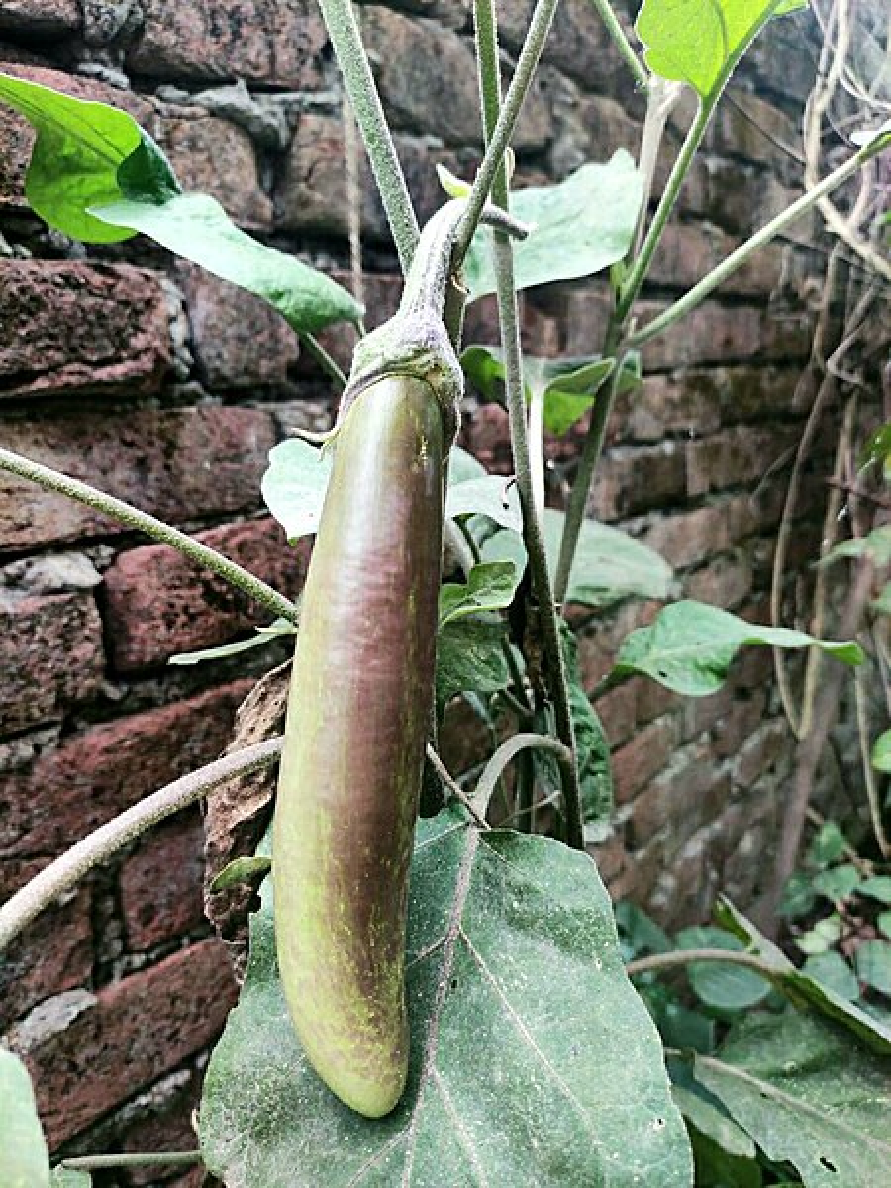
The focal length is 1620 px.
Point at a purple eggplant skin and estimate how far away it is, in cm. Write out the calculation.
Position in the image: (363, 745)
Endpoints: (339, 1095), (387, 377)
Apparent size = √((387 − 339)² + (1095 − 377)²) = 720 px
Physical size ≈ 19.9 cm
Distance from the camera = focal length × physical size ÷ apparent size = 1620 × 19.9 ÷ 720 = 44.8 cm
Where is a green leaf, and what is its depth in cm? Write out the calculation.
Position in the image: (238, 258)
Endpoints: (92, 206), (357, 319)
Apparent size = √((357 − 92)² + (319 − 206)²) = 288 px
Physical size ≈ 10.1 cm
Distance from the camera = focal length × physical size ÷ apparent size = 1620 × 10.1 ÷ 288 = 56.8 cm
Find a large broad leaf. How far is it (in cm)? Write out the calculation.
Position in the image: (474, 1044)
Endpoints: (200, 1123), (636, 996)
Apparent size = √((636 − 200)² + (1123 − 996)²) = 454 px
Physical size ≈ 13.9 cm
Distance from the camera = focal length × physical size ÷ apparent size = 1620 × 13.9 ÷ 454 = 49.6 cm
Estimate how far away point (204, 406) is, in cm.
68.9
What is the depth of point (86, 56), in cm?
63.4
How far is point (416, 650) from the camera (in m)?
0.454
